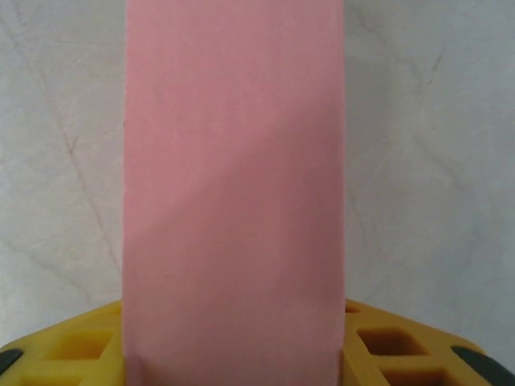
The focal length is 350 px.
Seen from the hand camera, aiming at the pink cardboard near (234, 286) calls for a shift up.
